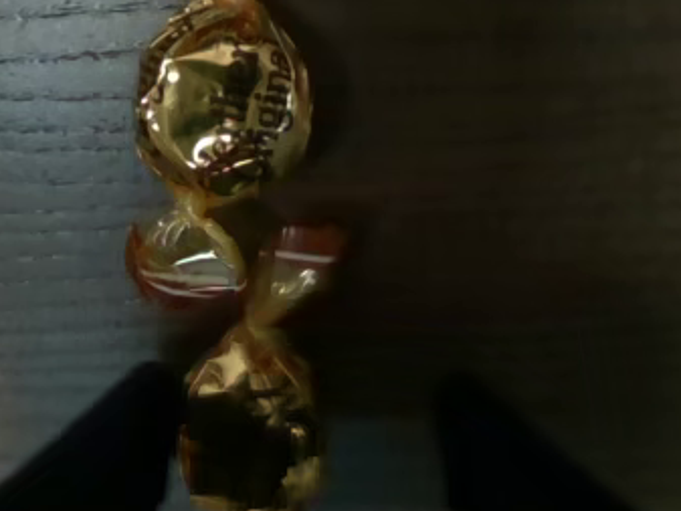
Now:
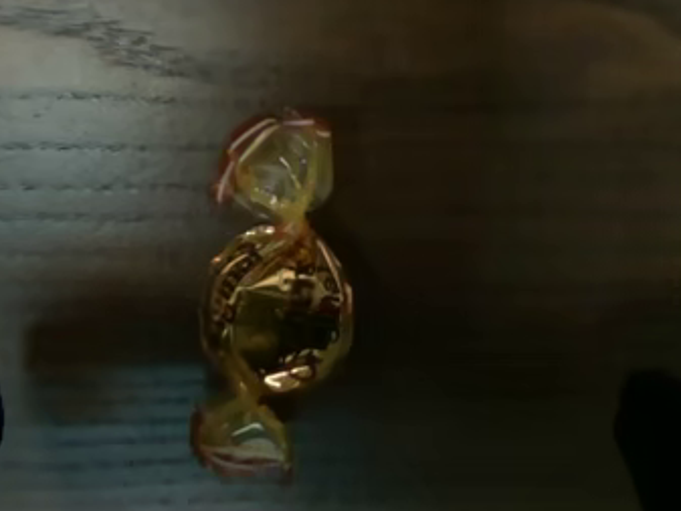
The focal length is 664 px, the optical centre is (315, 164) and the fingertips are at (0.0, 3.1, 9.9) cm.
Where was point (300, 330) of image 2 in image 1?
[242, 110]
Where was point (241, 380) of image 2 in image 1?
[180, 187]
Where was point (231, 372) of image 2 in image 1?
[168, 178]
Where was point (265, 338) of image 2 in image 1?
[199, 119]
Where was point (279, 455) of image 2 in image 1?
[231, 279]
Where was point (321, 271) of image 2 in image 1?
[266, 43]
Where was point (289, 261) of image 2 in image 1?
[229, 32]
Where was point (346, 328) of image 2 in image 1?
[301, 114]
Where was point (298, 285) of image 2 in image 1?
[238, 58]
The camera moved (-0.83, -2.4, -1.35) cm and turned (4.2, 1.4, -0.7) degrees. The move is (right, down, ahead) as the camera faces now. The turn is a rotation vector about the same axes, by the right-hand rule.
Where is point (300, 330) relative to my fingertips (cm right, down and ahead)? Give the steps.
Same point in image 1: (242, 110)
Lens distortion: small
Corrected for the turn = (242, 110) rotated by (-4.2, -1.4, 0.7) degrees = (226, 158)
Parallax in y = 158 - 330 = -172 px
Pixels from centre = 158 - 164 = -6 px
Depth = (focal length × move down - pixels from centre × move ahead) / parallax = (664 × (-2.4) - (-6) × (-1.35)) / (-172) = (-1593.6 - 8.1) / (-172) = -1601.7 / (-172) = 9.3 cm
Right of the camera = (x - centre x) × depth / focal length = (300 - 315) × 9.3 / 664 = -0.2 cm
Down from the camera = (y - centre y) × depth / focal length = (330 - 164) × 9.3 / 664 = 2.3 cm
Offset = (right, down, depth) - fingertips = (-0.2, 2.3, 9.3) - (0.0, 3.1, 9.9) = (-0.2, -0.8, -0.6) cm
Is that point where the fingertips would close? yes
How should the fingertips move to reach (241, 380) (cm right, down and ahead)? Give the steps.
Same point in image 1: (180, 187)
Lens distortion: small
Corrected for the turn = (180, 187) rotated by (-4.2, -1.4, 0.7) degrees = (162, 234)
Parallax in y = 234 - 380 = -146 px
Pixels from centre = 234 - 164 = 70 px
Depth = (focal length × move down - pixels from centre × move ahead) / parallax = (664 × (-2.4) - 70 × (-1.35)) / (-146) = (-1593.6 - (-94.5)) / (-146) = -1499.1 / (-146) = 10.3 cm
Right of the camera = (x - centre x) × depth / focal length = (241 - 315) × 10.3 / 664 = -1.1 cm
Down from the camera = (y - centre y) × depth / focal length = (380 - 164) × 10.3 / 664 = 3.4 cm
Offset = (right, down, depth) - fingertips = (-1.1, 3.4, 10.3) - (0.0, 3.1, 9.9) = (-1.1, 0.3, 0.4) cm
Is that point where the fingertips would close? yes
